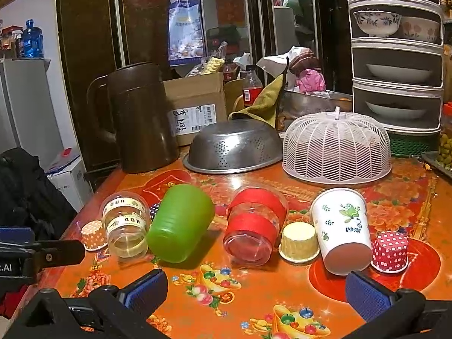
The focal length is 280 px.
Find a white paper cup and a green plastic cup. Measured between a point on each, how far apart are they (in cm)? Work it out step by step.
White paper cup: pixel (339, 211), depth ≈ 27.6 cm
Green plastic cup: pixel (184, 216), depth ≈ 30.6 cm
Gap in the image plane ≈ 16.4 cm
Depth gap = 30.6 - 27.6 = 3.0 cm
Straight-line distance = sqrt(gap in the image plane^2 + depth gap^2) = sqrt(16.4^2 + 3.0^2) = 16.7 cm
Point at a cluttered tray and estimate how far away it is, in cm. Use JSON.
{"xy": [428, 157], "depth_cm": 49.7}
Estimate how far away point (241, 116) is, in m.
0.67
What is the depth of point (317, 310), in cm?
24.5
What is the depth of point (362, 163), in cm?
43.0
